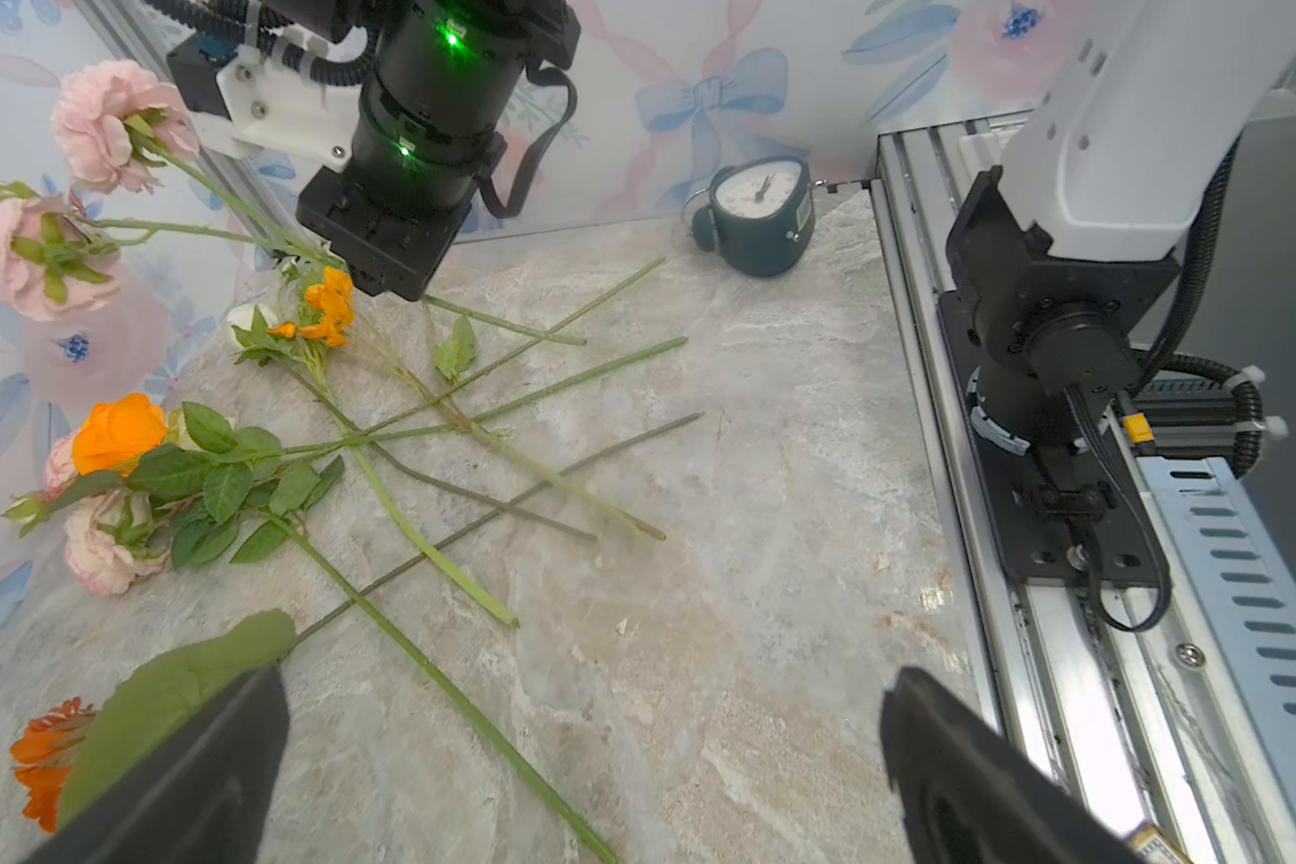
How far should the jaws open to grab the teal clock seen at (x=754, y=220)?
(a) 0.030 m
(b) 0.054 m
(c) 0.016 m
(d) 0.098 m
d
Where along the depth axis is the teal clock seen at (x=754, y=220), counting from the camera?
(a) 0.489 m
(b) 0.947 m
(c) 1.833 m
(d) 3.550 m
a
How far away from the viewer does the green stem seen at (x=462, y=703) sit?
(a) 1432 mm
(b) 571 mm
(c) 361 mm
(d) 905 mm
c
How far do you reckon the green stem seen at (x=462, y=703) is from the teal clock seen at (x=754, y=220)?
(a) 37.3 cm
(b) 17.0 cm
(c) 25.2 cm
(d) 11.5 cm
a
